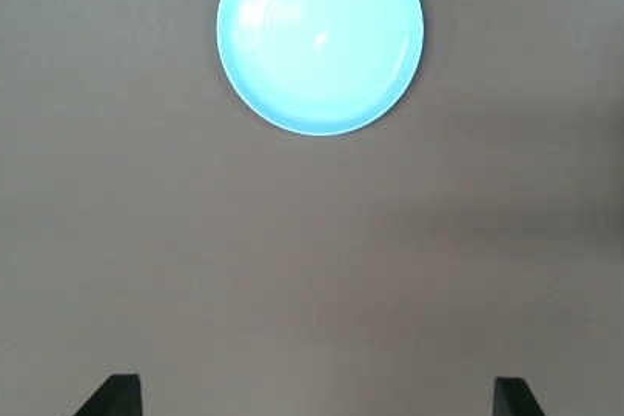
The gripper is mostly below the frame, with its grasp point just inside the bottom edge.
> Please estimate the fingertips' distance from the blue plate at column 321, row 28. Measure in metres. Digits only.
0.434
